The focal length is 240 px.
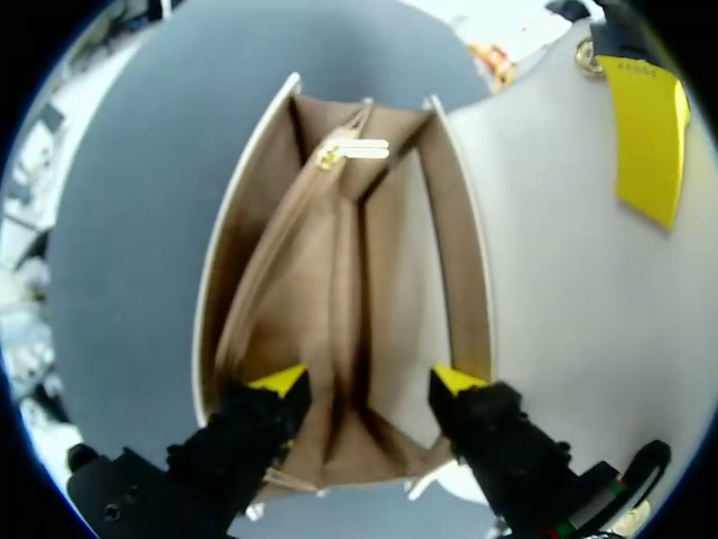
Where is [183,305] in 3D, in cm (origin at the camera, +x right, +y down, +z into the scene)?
(-13.7, 2.0, 13.6)

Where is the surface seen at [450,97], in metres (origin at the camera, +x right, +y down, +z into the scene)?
(0.128, -0.289, 0.282)

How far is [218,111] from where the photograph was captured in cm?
14.7

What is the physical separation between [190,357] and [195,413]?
4.8 centimetres

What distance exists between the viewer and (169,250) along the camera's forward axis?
0.13 m

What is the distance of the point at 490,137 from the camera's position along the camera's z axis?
0.09m

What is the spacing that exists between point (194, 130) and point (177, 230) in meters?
0.10

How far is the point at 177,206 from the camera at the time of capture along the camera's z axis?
135mm

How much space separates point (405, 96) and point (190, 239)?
293 millimetres

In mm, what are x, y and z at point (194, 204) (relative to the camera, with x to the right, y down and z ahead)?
(-135, -57, 142)

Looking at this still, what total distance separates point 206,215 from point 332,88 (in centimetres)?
18.8

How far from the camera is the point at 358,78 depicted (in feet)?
0.70

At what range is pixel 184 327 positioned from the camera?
0.14 meters

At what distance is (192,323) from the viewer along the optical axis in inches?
5.43

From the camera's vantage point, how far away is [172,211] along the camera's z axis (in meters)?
0.13

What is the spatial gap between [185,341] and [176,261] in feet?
0.20

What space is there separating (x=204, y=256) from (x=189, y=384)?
3.92 inches

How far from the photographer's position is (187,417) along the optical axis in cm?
12.5
